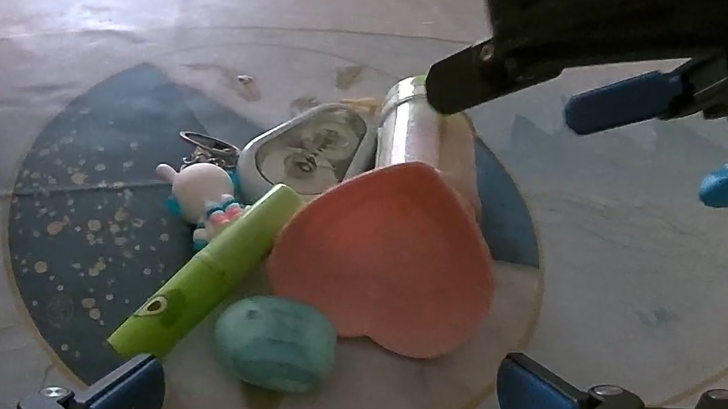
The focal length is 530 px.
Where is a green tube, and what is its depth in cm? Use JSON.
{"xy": [205, 271], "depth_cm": 16.4}
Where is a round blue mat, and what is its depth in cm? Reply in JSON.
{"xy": [73, 187], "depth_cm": 20.5}
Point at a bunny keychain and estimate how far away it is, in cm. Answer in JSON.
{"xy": [202, 194], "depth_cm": 19.5}
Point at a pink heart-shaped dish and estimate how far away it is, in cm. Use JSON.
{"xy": [387, 257], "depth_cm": 16.8}
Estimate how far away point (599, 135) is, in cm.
32.7
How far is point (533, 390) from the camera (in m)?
0.12
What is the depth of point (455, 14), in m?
0.41
